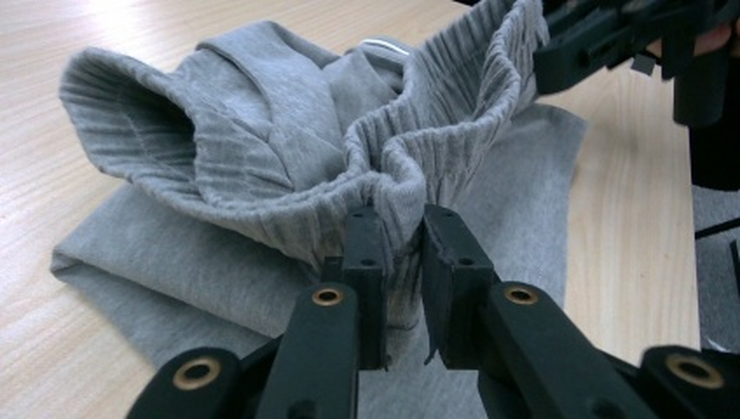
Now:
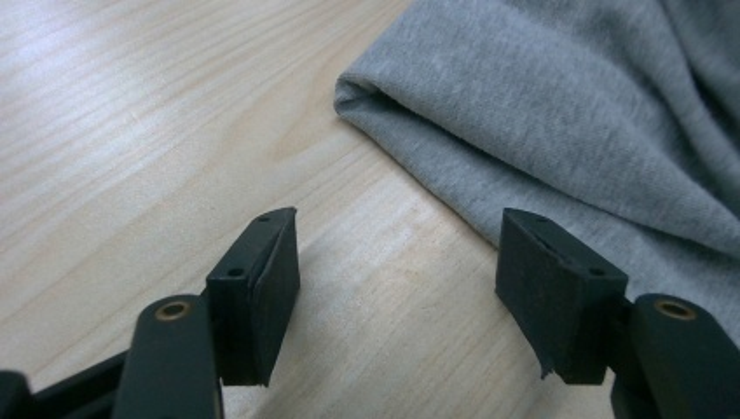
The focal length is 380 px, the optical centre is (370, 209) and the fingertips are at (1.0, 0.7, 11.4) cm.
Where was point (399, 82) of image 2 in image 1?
[95, 252]
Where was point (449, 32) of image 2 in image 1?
[145, 207]
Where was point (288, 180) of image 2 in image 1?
out of view
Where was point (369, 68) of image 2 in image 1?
[75, 242]
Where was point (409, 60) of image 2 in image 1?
[109, 232]
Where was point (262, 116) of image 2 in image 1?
out of view
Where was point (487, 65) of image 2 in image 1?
[167, 233]
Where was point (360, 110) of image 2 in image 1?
[75, 275]
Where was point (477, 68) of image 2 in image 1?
[158, 236]
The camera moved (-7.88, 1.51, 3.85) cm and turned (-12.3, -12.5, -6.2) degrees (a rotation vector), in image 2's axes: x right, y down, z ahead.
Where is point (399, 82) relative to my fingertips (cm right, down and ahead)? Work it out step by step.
In image 1: (95, 252)
Lens distortion: small
Without the rotation = (95, 252) rotated by (12.3, 12.5, 6.2) degrees = (206, 147)
Shift in x = 206 - 399 = -193 px
Pixels from centre = 206 - 370 = -164 px
Depth = (focal length * move right - pixels from centre * move ahead) / shift = (380 * (-7.88) - (-164) * 3.85) / (-193) = (-2994.4 - (-631.4)) / (-193) = -2363 / (-193) = 12.2 cm
Right of the camera = (x - centre x) * depth / focal length = (399 - 370) * 12.2 / 380 = 0.9 cm
Down from the camera = (y - centre y) * depth / focal length = (82 - 209) * 12.2 / 380 = -4.1 cm
From the fingertips = (right, down, depth) - fingertips = (0.9, -4.1, 12.2) - (1.0, 0.7, 11.4) = (-0.1, -4.8, 0.8) cm
Is that point where the fingertips would close? no
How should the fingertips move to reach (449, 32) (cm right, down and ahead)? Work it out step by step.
In image 1: (145, 207)
Lens distortion: small
Without the rotation = (145, 207) rotated by (12.3, 12.5, 6.2) degrees = (247, 109)
Shift in x = 247 - 449 = -202 px
Pixels from centre = 247 - 370 = -123 px
Depth = (focal length * move right - pixels from centre * move ahead) / shift = (380 * (-7.88) - (-123) * 3.85) / (-202) = (-2994.4 - (-473.55)) / (-202) = -2520.85 / (-202) = 12.5 cm
Right of the camera = (x - centre x) * depth / focal length = (449 - 370) * 12.5 / 380 = 2.6 cm
Down from the camera = (y - centre y) * depth / focal length = (32 - 209) * 12.5 / 380 = -5.8 cm
From the fingertips = (right, down, depth) - fingertips = (2.6, -5.8, 12.5) - (1.0, 0.7, 11.4) = (1.6, -6.5, 1.1) cm
Is that point where the fingertips would close? no
